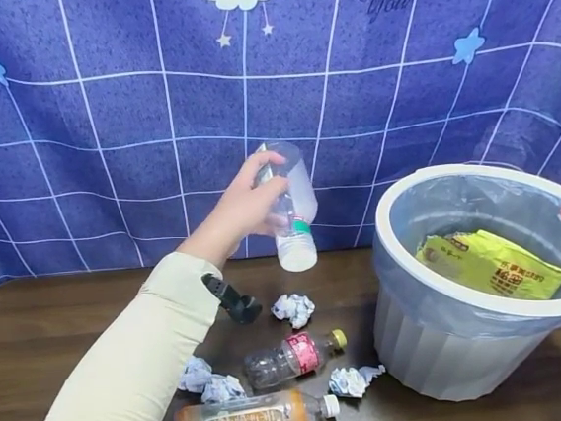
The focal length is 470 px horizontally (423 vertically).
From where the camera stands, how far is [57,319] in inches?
32.78

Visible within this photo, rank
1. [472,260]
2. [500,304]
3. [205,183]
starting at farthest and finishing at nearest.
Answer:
[205,183] > [472,260] > [500,304]

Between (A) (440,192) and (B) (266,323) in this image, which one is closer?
(A) (440,192)

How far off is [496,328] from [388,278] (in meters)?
0.124

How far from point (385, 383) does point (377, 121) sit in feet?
1.397

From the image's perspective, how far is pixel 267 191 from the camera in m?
0.514

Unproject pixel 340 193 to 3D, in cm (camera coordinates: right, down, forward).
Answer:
(9.8, -3.1, 78.3)

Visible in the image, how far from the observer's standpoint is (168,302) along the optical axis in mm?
421

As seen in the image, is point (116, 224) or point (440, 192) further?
point (116, 224)

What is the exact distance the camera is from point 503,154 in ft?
2.707

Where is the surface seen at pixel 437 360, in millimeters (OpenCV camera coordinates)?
(196, 208, 596)

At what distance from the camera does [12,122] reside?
63.4 centimetres

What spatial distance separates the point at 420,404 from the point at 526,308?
294 millimetres

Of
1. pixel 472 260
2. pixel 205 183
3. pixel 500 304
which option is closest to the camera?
pixel 500 304

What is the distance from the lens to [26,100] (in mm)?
599

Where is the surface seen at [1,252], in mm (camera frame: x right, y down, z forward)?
(-511, 85, 827)

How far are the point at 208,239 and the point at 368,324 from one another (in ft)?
1.396

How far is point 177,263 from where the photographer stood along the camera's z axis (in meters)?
0.440

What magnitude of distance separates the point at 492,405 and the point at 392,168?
41.2 cm

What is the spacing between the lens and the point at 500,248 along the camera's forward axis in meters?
0.627

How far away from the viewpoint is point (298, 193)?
61.7 centimetres

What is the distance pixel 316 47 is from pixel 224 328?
46.8cm

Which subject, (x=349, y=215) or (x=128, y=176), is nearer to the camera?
(x=128, y=176)
